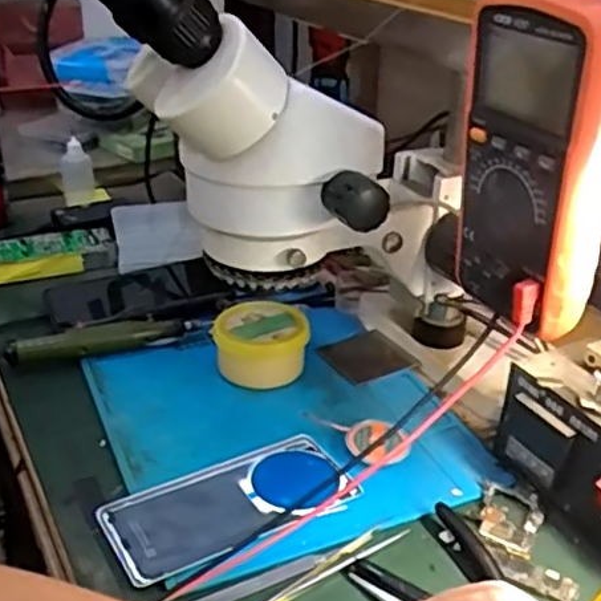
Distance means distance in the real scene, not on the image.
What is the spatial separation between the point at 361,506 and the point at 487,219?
8.02 inches

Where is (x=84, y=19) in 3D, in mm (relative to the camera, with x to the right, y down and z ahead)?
(-337, -437, 1208)

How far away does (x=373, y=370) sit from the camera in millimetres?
635

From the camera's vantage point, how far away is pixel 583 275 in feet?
1.389

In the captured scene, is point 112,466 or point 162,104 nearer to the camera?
point 162,104

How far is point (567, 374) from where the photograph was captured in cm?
49.8

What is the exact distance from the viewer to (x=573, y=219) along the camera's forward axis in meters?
0.400

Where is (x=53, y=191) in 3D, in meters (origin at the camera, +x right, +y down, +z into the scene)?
(-0.315, -0.139, 0.983)

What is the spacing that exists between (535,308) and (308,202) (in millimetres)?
153

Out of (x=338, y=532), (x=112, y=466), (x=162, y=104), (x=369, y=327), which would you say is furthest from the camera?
(x=369, y=327)

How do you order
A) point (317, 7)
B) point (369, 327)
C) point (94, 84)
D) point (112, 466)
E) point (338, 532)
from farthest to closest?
1. point (94, 84)
2. point (317, 7)
3. point (369, 327)
4. point (112, 466)
5. point (338, 532)

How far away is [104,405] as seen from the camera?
23.41 inches

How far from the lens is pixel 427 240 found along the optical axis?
56.5cm

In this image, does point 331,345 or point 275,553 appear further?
point 331,345

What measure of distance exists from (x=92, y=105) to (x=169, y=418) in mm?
572

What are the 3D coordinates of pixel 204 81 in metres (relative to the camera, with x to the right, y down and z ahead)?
(-0.052, -0.120, 0.424)

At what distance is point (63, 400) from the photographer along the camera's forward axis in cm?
60.5

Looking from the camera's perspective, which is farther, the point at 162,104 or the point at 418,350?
the point at 418,350

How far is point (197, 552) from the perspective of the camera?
457mm

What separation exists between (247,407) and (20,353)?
7.67 inches

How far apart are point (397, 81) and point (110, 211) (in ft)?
1.568

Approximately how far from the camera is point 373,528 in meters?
0.480

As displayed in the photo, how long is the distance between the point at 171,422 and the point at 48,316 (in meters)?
0.191
